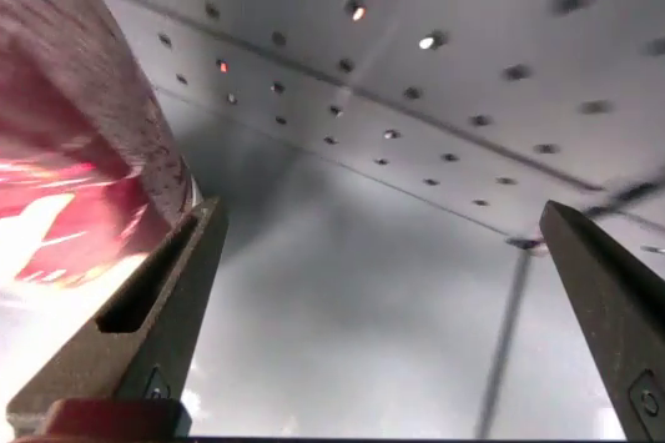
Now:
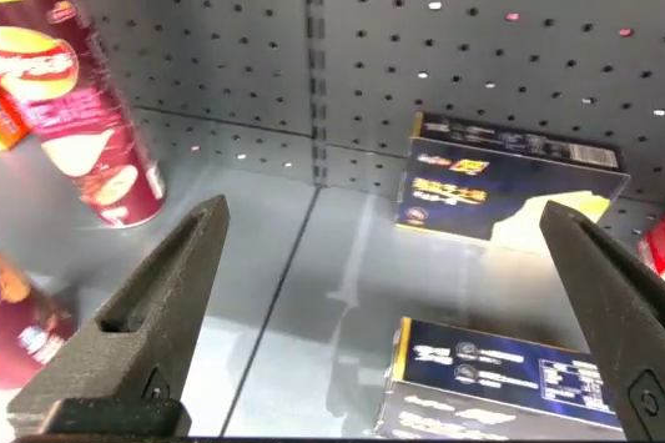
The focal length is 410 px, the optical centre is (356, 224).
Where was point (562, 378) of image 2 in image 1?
out of view
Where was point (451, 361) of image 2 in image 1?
out of view
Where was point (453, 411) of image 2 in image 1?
out of view
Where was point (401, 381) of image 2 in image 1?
out of view
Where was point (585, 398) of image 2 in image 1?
out of view
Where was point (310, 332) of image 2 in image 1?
out of view
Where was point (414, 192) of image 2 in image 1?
out of view
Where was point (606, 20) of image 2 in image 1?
out of view
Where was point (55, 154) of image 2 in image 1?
out of view
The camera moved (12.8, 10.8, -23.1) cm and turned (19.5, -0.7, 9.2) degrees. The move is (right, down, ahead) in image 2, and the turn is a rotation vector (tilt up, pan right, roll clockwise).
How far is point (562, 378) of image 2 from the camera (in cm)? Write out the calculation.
Same point in image 1: out of view, so can't triangulate
Depth ≈ 19.5 cm
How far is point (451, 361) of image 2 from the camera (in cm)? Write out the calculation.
Same point in image 1: out of view, so can't triangulate
Depth ≈ 20.0 cm
